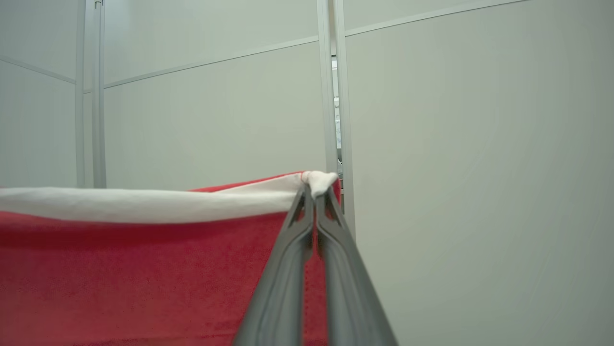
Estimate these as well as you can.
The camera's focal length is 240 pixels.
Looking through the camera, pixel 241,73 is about eighty centimetres away.
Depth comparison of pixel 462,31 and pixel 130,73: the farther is pixel 130,73.
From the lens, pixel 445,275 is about sixty-six centimetres away.
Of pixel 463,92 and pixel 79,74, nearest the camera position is pixel 463,92.
